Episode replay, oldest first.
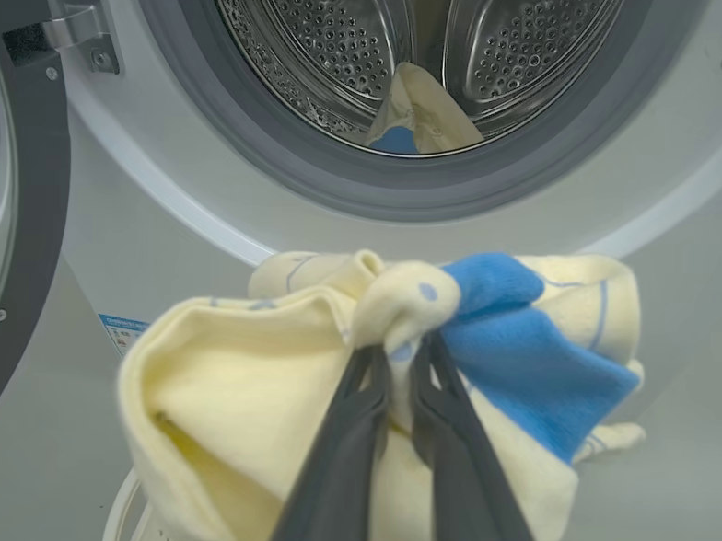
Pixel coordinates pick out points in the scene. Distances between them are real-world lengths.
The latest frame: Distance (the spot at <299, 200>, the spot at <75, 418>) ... 42.9 centimetres
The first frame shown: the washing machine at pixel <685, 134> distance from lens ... 27.1 centimetres
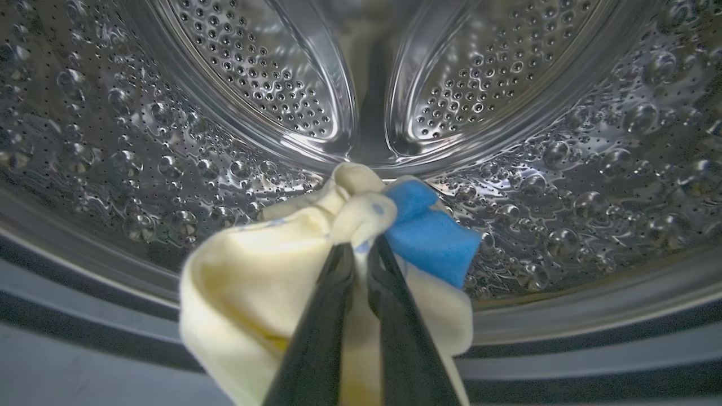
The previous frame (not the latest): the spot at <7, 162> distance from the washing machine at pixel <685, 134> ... 36.6 centimetres
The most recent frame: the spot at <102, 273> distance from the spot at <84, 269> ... 0.9 centimetres
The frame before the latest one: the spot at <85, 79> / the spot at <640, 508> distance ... 67.7 centimetres
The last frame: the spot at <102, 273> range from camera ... 15.6 centimetres
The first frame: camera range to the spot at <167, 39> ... 29.8 centimetres
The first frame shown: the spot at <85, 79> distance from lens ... 32.7 centimetres
